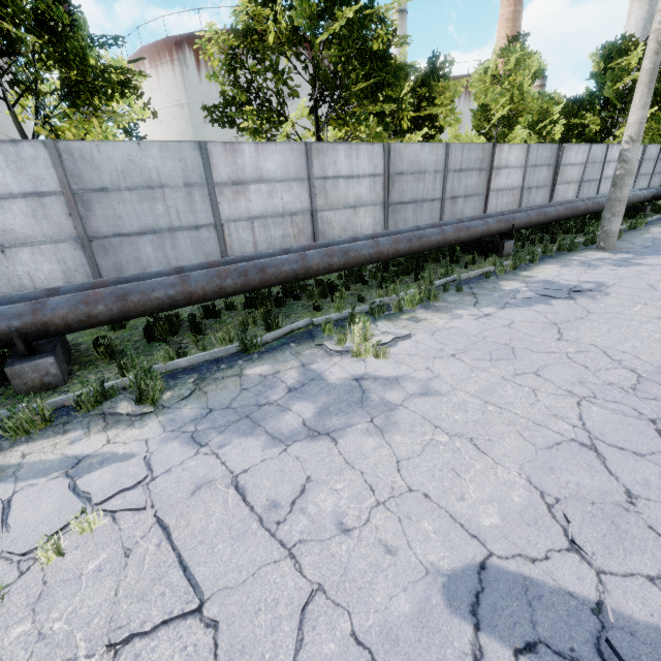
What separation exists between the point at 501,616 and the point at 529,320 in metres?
5.22

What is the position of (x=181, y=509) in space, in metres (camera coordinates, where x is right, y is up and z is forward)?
(-1.29, -1.55, 2.87)

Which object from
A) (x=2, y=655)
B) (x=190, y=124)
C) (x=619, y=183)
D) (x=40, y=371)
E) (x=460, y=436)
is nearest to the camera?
(x=2, y=655)

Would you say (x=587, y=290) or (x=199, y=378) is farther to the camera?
(x=587, y=290)

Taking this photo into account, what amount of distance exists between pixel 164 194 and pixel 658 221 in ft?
68.7

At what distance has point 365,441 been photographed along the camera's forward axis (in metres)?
3.53

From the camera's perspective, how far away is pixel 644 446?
319cm

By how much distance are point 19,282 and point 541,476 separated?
30.6ft

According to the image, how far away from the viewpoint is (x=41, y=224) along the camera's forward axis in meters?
6.66

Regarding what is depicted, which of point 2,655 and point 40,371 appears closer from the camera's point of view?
point 2,655

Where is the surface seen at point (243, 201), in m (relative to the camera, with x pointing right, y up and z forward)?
(-2.31, 3.40, 8.73)

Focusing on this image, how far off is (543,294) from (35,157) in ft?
35.1

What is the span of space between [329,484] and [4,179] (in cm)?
806

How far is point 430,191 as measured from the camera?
12.3 meters

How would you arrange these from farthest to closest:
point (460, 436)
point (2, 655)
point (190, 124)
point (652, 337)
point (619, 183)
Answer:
point (190, 124) > point (619, 183) > point (652, 337) > point (460, 436) > point (2, 655)

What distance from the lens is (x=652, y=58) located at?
8.93 m

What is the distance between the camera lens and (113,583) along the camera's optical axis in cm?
238

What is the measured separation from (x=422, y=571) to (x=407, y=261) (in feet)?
27.0

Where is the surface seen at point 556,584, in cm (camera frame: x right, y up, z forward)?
(149, -167, 218)

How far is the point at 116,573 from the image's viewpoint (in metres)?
2.44

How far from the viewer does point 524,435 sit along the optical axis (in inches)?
136

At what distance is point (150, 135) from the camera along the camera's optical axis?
244 feet

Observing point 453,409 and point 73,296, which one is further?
point 73,296
